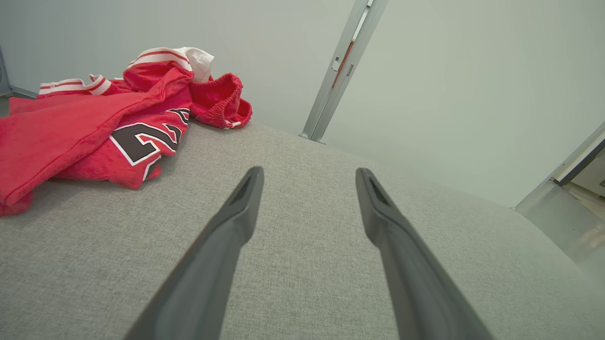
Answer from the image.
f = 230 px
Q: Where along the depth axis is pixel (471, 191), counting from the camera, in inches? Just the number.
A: 37.0
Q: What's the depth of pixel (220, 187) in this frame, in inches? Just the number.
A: 10.5
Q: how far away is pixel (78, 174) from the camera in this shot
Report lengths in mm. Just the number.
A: 197
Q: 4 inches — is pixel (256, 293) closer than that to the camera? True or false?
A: false
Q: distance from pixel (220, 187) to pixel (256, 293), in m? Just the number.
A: 0.125
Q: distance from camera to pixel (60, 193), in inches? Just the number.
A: 7.7
